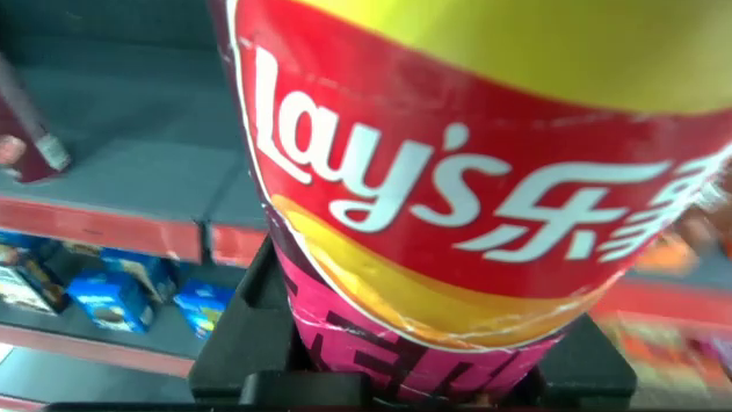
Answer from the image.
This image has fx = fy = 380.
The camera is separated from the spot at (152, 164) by 468 mm.
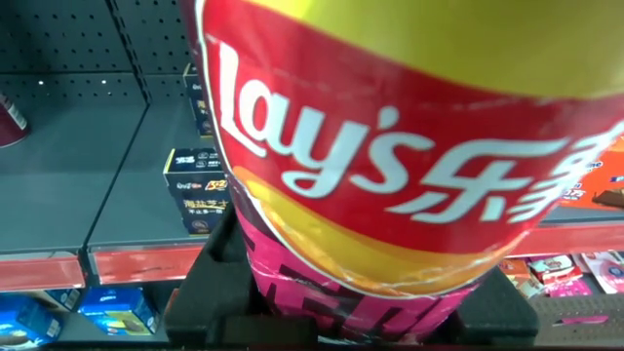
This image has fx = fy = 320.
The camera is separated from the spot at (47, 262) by 361 mm.
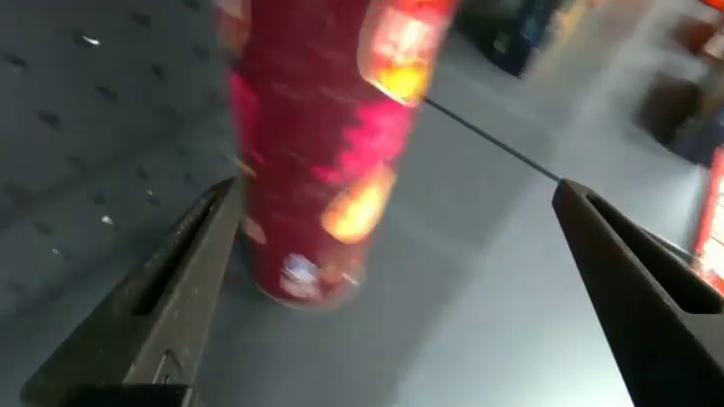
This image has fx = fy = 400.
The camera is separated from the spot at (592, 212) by 106 mm.
